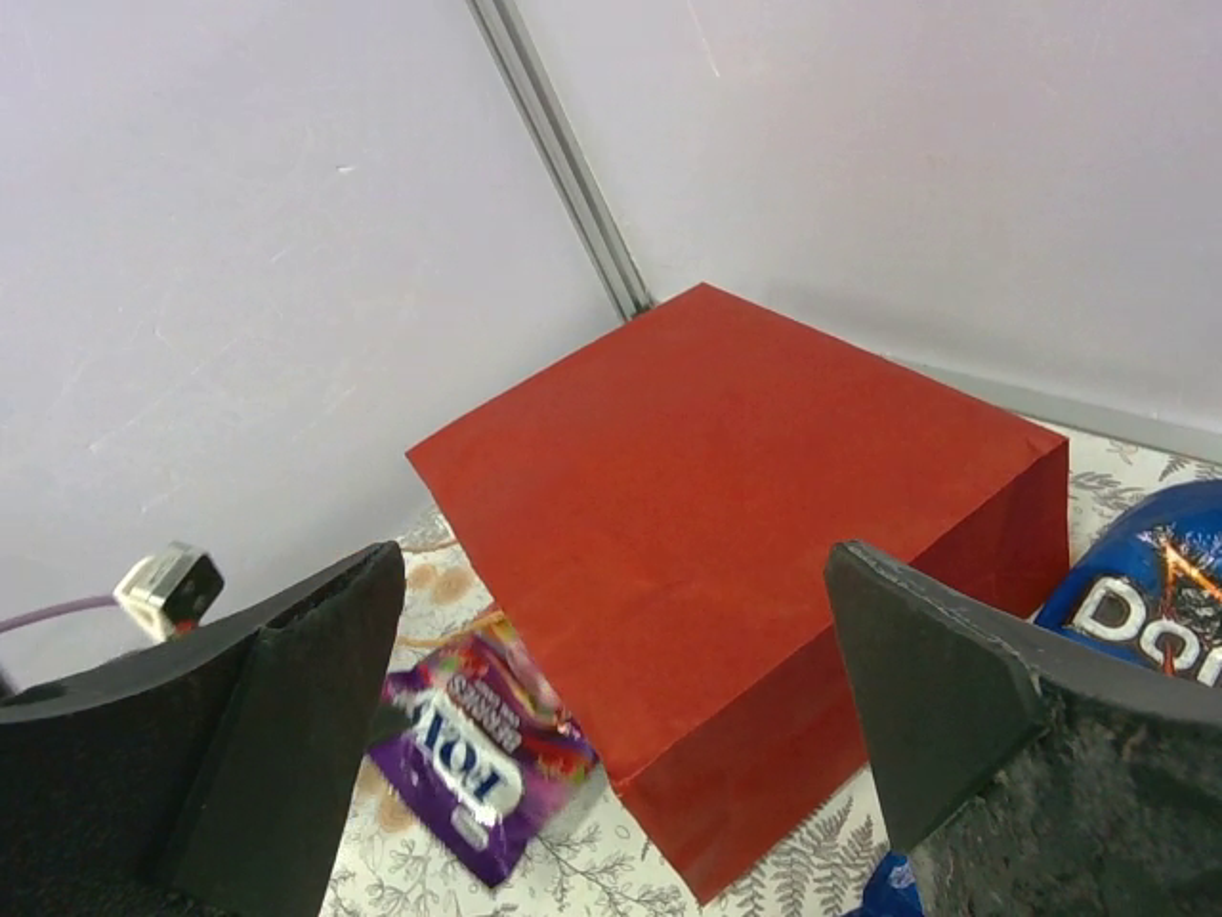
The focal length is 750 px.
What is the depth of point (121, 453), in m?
0.599
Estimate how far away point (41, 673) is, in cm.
61.4
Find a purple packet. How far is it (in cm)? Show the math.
Pixel: (489, 759)
Edge pixels: (418, 663), (543, 824)
Apparent size = sqrt((543 - 418)^2 + (824 - 663)^2) = 204 px
True size ≈ 11.4 cm
Depth = focal length * true size / apparent size = 750 * 11.4 / 204 = 41.9 cm
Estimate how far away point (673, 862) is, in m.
0.340
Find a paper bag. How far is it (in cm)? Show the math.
Pixel: (652, 497)
Edge pixels: (551, 680), (986, 404)
Apparent size = sqrt((986 - 551)^2 + (680 - 404)^2) = 515 px
True size ≈ 25.7 cm
Depth = focal length * true size / apparent size = 750 * 25.7 / 515 = 37.4 cm
